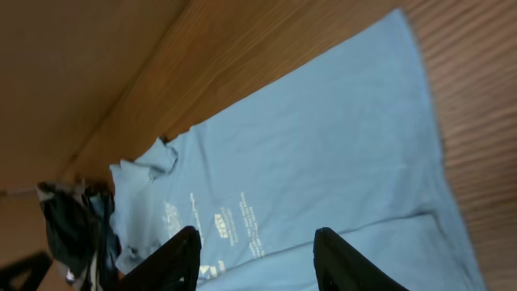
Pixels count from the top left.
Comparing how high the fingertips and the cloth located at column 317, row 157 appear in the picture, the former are lower.
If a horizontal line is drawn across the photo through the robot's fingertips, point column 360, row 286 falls below it.
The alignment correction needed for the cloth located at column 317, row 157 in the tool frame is 7.4 cm right and 7.8 cm down.
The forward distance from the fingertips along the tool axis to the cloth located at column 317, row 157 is 21.7 cm.
